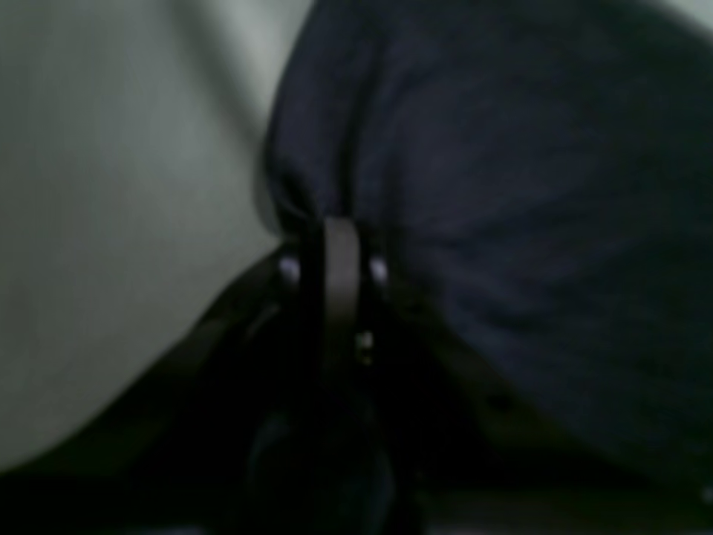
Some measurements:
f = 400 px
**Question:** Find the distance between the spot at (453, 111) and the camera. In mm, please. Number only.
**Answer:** 139

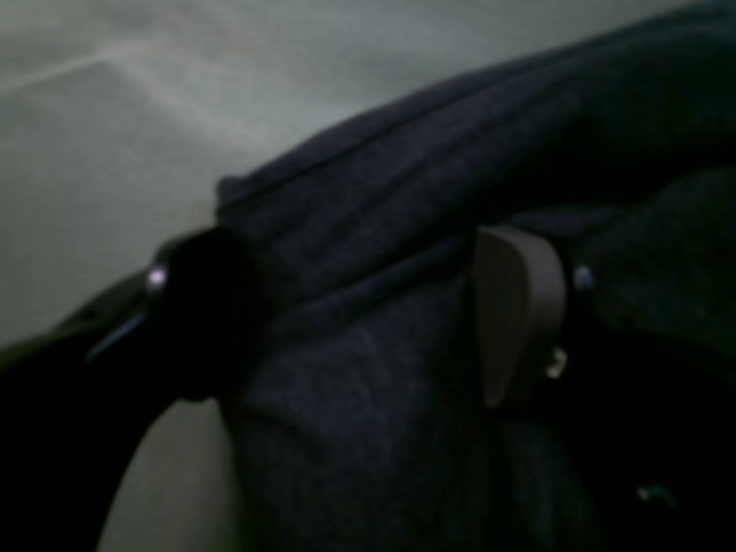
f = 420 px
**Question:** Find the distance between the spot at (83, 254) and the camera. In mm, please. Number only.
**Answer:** 120

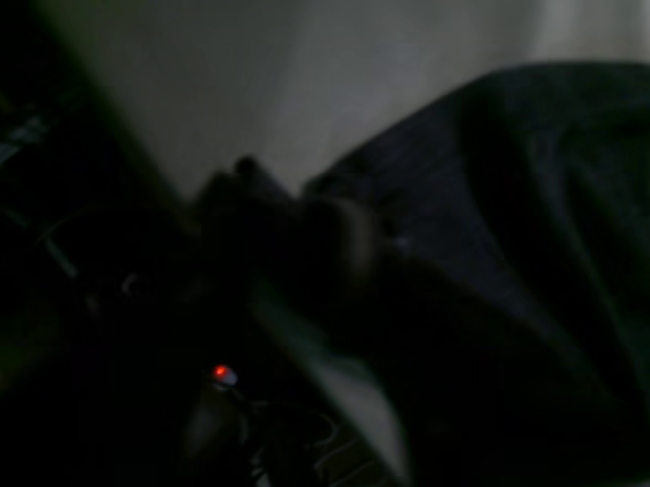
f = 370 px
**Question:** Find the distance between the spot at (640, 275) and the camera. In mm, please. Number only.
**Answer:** 162

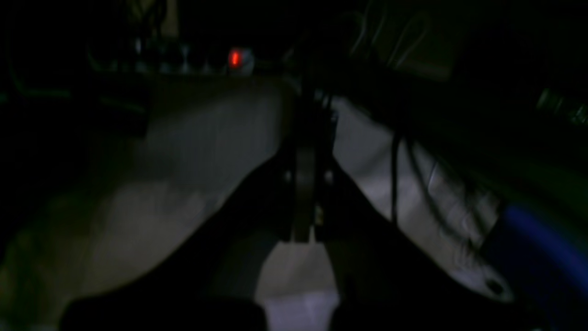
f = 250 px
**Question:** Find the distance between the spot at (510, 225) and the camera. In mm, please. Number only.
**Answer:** 178

